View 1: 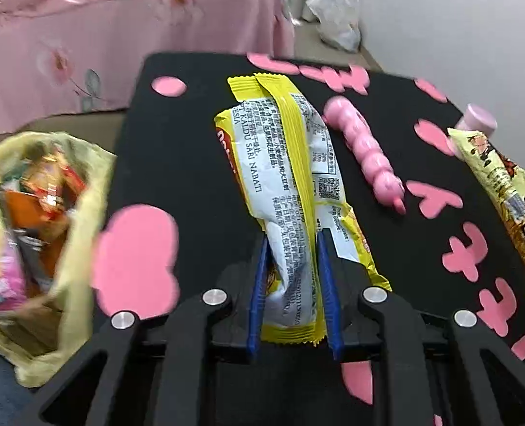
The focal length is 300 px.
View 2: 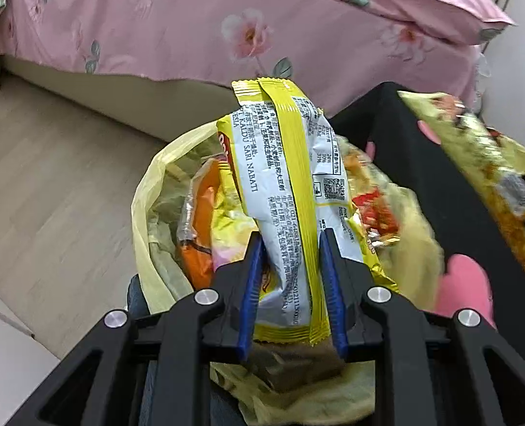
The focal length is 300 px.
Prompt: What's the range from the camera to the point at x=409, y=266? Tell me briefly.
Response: Depth: 190 mm.

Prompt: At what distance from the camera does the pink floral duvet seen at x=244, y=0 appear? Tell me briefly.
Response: About 477 mm from the camera.

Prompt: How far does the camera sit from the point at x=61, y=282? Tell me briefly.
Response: 618 mm, roughly.

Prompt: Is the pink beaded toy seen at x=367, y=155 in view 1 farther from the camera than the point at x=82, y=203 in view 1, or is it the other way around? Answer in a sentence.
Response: It's the pink beaded toy seen at x=367, y=155 in view 1.

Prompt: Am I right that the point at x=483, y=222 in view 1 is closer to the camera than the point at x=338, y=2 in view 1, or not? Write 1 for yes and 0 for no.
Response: 1

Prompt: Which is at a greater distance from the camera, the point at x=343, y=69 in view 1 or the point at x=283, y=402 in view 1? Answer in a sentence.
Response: The farther one is the point at x=343, y=69 in view 1.

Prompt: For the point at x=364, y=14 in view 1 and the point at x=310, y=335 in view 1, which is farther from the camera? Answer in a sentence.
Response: The point at x=364, y=14 in view 1 is the more distant one.

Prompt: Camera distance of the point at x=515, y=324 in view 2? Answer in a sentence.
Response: It's roughly 169 mm from the lens.

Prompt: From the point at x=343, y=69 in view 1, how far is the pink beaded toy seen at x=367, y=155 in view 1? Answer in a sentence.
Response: It's about 262 mm.

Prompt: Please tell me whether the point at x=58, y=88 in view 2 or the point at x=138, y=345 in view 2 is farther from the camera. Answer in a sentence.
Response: The point at x=58, y=88 in view 2 is further away.

